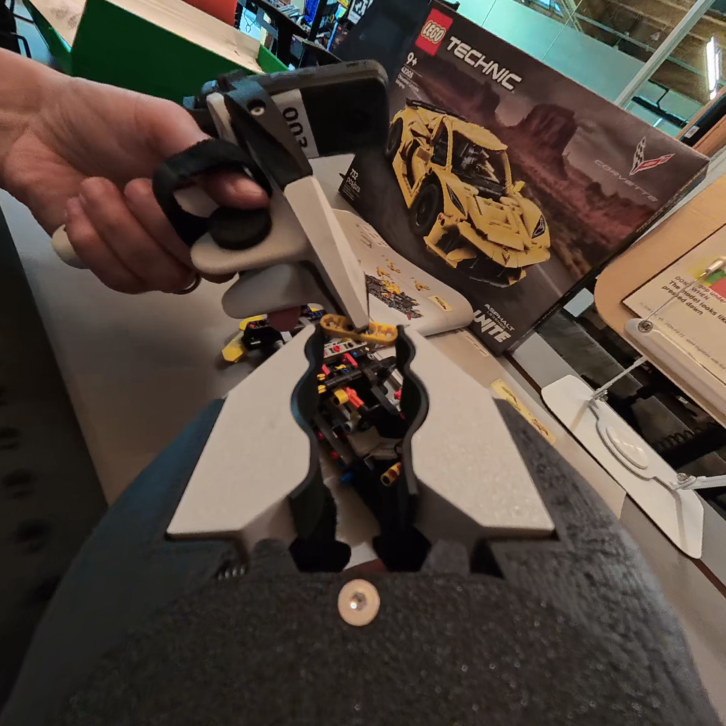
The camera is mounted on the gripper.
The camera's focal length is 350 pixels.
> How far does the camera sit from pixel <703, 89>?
121.3in
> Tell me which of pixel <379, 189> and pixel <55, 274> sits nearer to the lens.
pixel <55, 274>
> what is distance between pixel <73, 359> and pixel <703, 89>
195.9in
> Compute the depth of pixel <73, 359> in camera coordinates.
7.5in
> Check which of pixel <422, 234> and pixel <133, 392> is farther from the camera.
pixel <422, 234>
